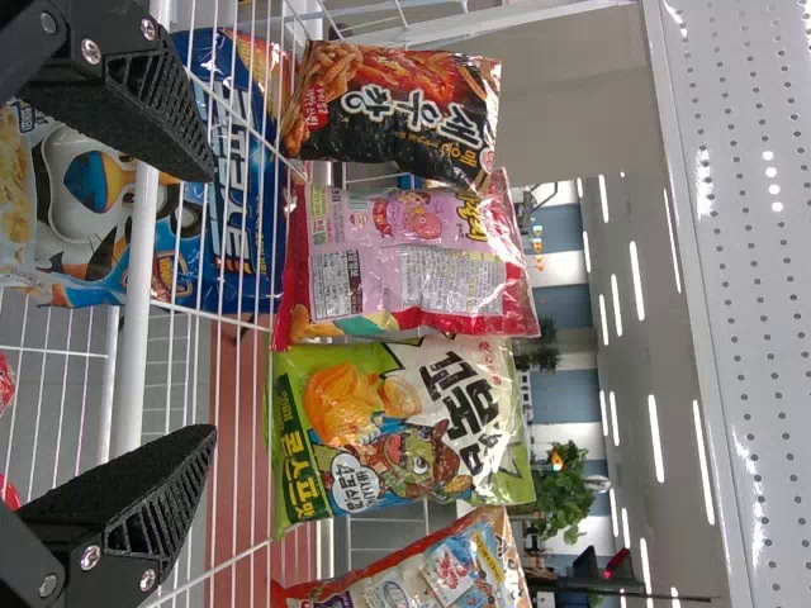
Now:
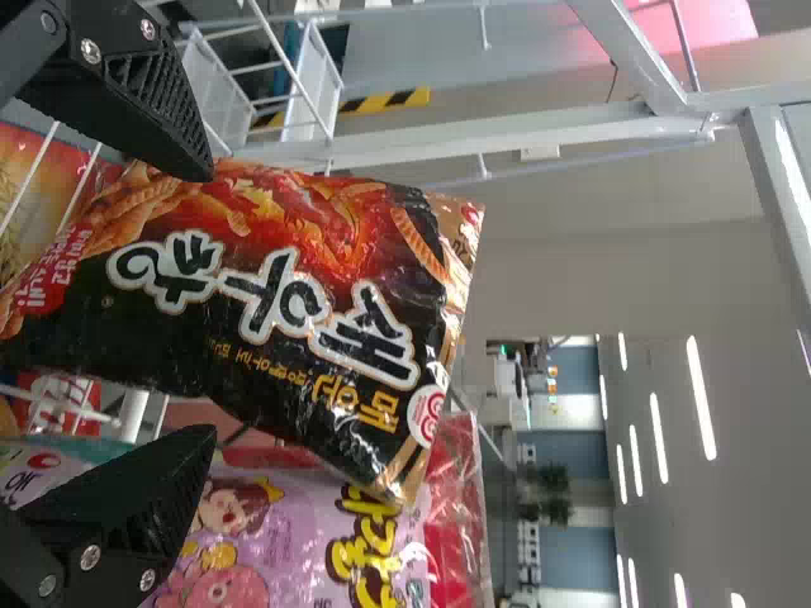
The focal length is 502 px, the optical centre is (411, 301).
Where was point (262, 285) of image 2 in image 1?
[412, 106]
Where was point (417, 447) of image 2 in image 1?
[485, 173]
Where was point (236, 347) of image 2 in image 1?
[407, 134]
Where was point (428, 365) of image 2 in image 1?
[485, 139]
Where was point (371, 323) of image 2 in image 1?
[459, 121]
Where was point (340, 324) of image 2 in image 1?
[447, 122]
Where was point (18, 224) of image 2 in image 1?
[269, 91]
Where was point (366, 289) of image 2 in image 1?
[454, 106]
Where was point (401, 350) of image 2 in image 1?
[473, 132]
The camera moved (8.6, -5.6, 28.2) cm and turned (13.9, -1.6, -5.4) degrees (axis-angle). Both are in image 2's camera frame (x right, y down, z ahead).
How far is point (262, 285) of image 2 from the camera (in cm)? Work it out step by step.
In image 1: (412, 106)
Lens distortion: small
With the camera's turn undone = (412, 106) rotated by (-13.9, 1.6, 5.4) degrees = (437, 238)
Shift in x = 437 - 262 = 175 px
Pixels from centre = 437 - 411 = 26 px
Depth = (focal length * move right - pixels from centre * move ahead) / shift = (502 * 8.6 - 26 * 28.2) / 175 = (4317.2 - 733.2) / 175 = 3584 / 175 = 20.5 cm
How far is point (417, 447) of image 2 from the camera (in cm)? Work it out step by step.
In image 1: (485, 173)
Lens distortion: small
With the camera's turn undone = (485, 173) rotated by (-13.9, 1.6, 5.4) degrees = (503, 305)
Shift in y = 305 - 447 = -142 px
Pixels from centre = 305 - 301 = 4 px
Depth = (focal length * move down - pixels from centre * move ahead) / shift = (502 * (-5.6) - 4 * 28.2) / (-142) = (-2811.2 - 112.8) / (-142) = -2924 / (-142) = 20.6 cm
